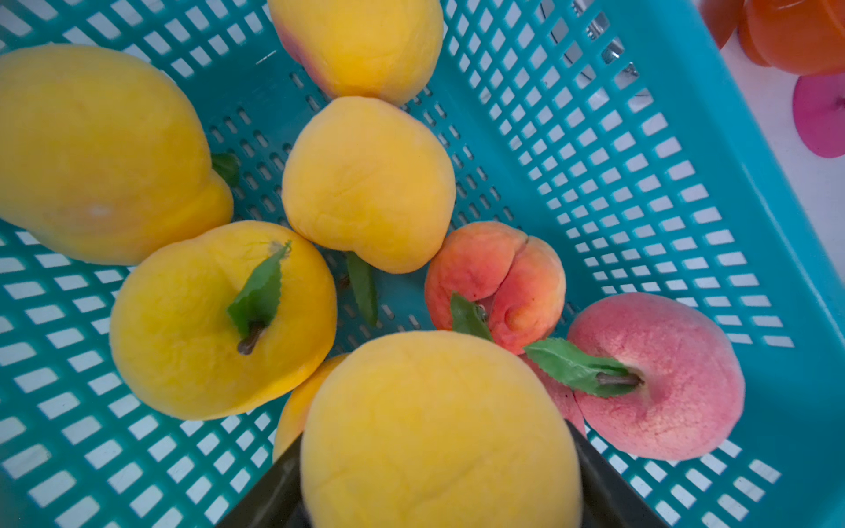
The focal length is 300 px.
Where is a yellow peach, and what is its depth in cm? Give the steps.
Pixel: (368, 184)
Endpoints: (292, 149), (451, 213)
Apparent size = sqrt((451 - 292)^2 + (213 - 149)^2) = 171 px
Real size ≈ 6.8 cm
Distance from the camera = focal length * real size / apparent size = 300 * 6.8 / 171 = 11.9 cm
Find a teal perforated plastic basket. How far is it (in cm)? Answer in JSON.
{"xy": [582, 107], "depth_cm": 14.1}
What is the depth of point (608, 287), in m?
0.191
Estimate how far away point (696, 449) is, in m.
0.120
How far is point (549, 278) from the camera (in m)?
0.127
